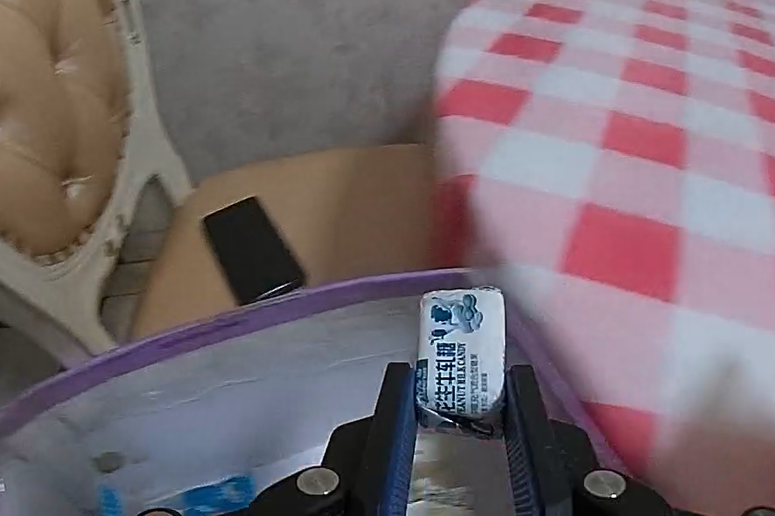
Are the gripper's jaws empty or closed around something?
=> The jaws are closed around a small wrapped item.
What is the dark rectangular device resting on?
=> A tan chair seat
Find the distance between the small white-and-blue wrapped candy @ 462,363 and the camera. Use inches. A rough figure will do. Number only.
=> 5
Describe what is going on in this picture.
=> A black gripper is holding a small wrapped candy over a whitish bin with a purple rim. Behind it are a tan cushioned chair with a black phone on its seat and a table covered with a checked cloth. A plain gray surface is visible in the background.
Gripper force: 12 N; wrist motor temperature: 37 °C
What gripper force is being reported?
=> The gripper force is 12 N.
